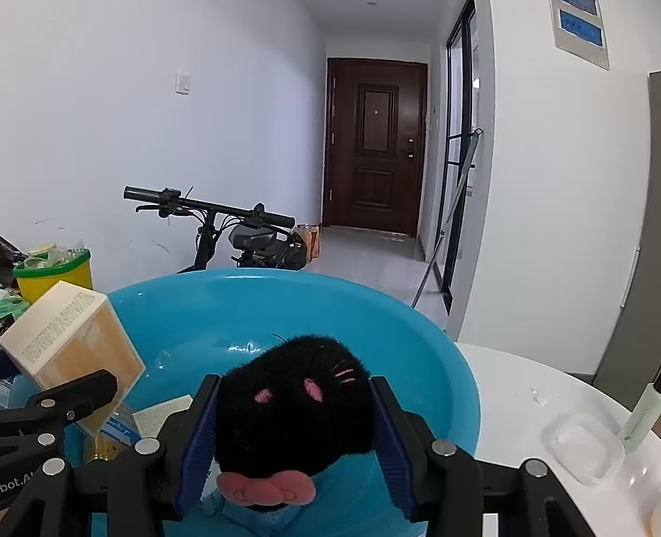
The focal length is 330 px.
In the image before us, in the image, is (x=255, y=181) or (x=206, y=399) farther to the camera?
(x=255, y=181)

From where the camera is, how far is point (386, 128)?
3.74 meters

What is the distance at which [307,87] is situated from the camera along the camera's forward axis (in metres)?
2.90

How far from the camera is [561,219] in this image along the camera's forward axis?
1.23m

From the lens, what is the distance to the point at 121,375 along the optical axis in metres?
0.15

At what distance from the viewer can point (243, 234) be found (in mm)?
1225

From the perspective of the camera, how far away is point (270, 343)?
361mm

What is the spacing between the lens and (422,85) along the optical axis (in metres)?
3.46

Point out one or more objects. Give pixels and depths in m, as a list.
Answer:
- black plush toy (293, 396): 0.097 m

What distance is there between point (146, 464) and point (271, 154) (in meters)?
2.39

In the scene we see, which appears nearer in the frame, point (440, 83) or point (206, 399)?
point (206, 399)

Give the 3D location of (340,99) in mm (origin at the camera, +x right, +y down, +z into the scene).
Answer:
(167, -2087, 3712)

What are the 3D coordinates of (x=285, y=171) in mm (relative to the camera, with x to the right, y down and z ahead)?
(-357, -796, 2625)

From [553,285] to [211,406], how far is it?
1656 mm

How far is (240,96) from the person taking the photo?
1660 mm

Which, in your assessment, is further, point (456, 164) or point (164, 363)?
point (456, 164)

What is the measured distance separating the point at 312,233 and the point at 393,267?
0.83 meters

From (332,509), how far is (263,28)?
7.797 feet
